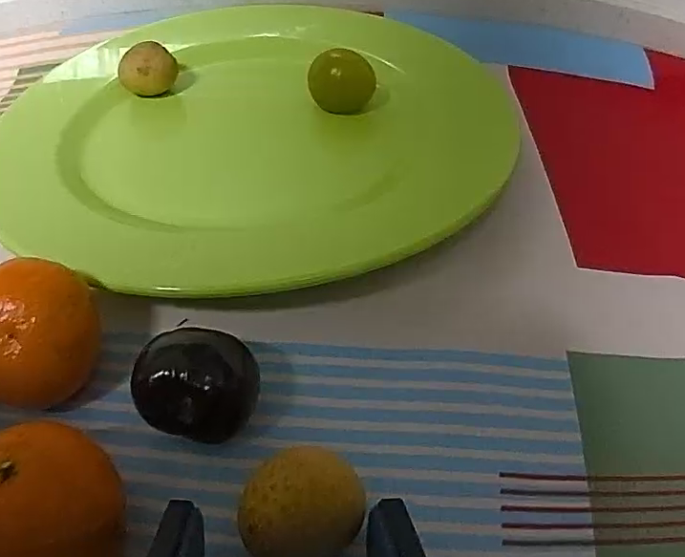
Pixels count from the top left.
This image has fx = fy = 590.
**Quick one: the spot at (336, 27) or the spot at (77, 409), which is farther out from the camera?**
The spot at (336, 27), it's more distant.

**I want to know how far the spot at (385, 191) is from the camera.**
20.3 cm, roughly.

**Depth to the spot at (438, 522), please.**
Its depth is about 13.1 cm.

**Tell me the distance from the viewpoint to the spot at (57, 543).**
9.8 cm.

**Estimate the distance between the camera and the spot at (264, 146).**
Depth: 23.2 cm.

